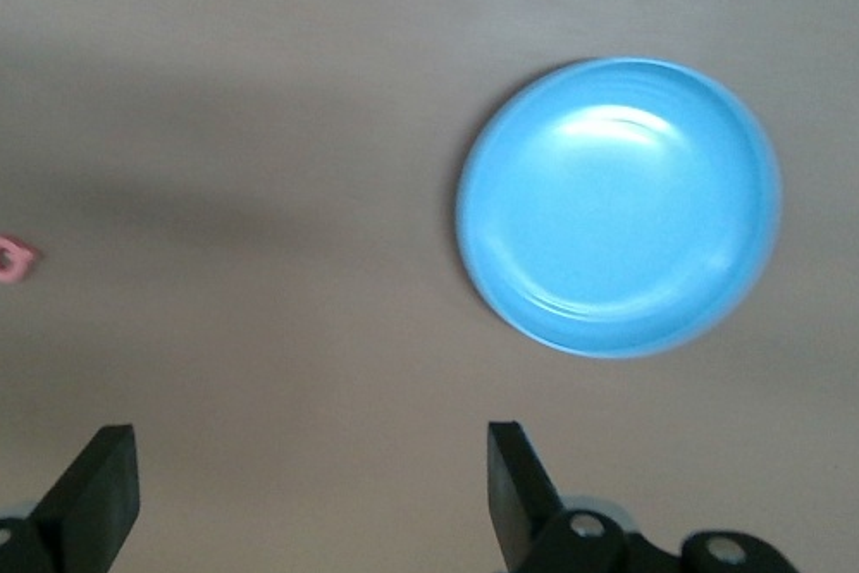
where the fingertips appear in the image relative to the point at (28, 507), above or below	above
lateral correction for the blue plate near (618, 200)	right
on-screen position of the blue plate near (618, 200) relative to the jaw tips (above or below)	above
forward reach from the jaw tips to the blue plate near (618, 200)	27.9 cm
